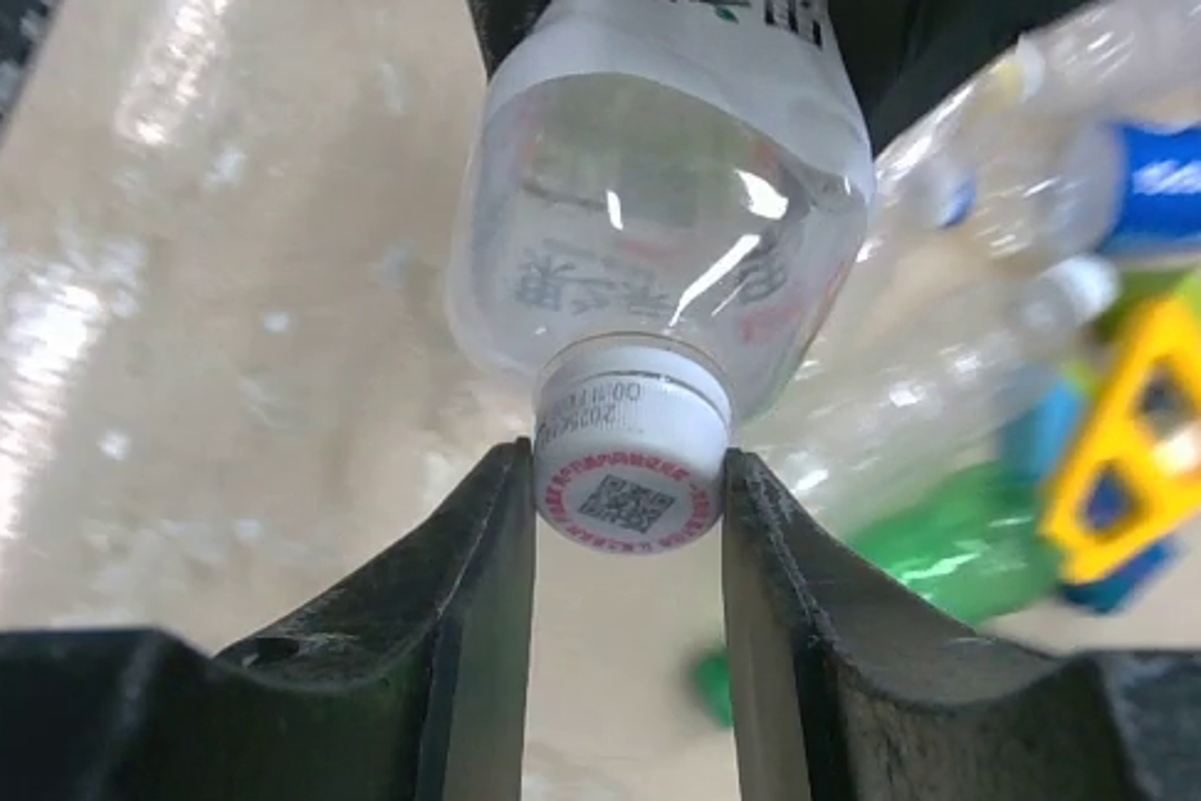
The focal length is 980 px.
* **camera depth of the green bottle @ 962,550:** 39.1 centimetres.
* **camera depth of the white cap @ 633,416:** 13.7 centimetres.
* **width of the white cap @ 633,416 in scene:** 2.7 centimetres.
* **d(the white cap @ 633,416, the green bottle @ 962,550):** 29.5 centimetres.
